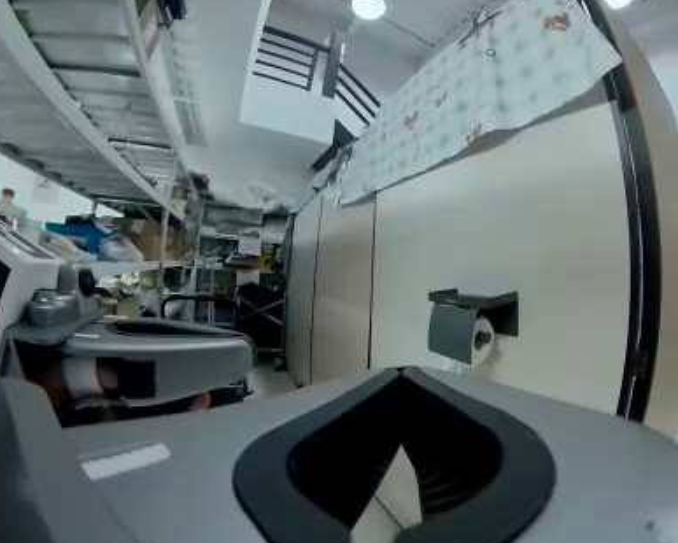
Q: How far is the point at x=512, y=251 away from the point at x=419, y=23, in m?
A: 5.948 meters
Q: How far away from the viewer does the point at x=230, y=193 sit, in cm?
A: 356.1 centimeters
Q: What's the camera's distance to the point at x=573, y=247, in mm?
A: 343 millimeters
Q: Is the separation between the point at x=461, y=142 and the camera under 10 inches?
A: Nope
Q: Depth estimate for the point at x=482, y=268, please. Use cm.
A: 54.6 centimeters
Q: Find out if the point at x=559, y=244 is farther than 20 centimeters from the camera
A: Yep
